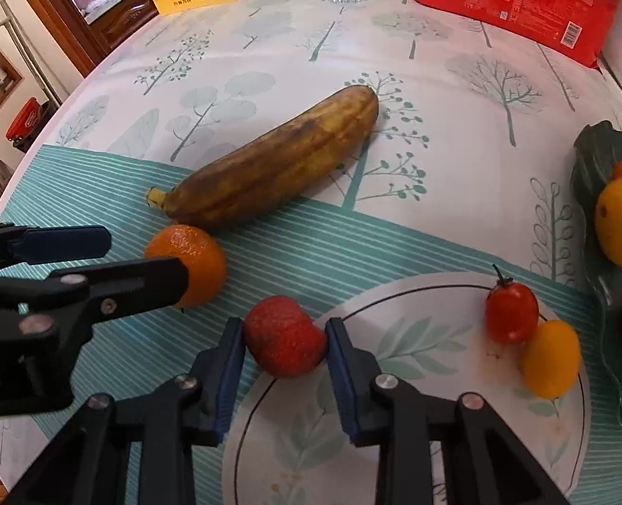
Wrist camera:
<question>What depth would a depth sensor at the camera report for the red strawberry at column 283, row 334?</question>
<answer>4.0 in</answer>
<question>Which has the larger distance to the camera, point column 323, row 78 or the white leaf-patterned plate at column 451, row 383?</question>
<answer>Point column 323, row 78</answer>
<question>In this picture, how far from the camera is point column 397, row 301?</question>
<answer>5.2 in</answer>
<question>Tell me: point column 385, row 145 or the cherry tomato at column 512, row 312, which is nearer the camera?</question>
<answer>The cherry tomato at column 512, row 312</answer>
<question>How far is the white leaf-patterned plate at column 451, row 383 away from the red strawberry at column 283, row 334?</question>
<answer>3.2 in</answer>
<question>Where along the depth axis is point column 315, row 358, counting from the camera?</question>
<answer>4.1 in</answer>
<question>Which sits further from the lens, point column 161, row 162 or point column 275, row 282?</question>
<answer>Point column 161, row 162</answer>
